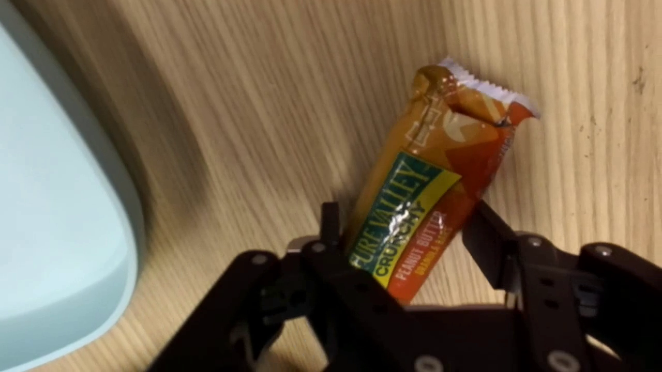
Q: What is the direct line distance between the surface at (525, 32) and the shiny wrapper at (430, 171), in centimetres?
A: 6.4 centimeters.
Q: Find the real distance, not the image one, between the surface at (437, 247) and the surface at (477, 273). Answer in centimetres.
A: 4.7 centimeters.
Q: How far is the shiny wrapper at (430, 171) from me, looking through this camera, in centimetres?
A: 13.7 centimeters.
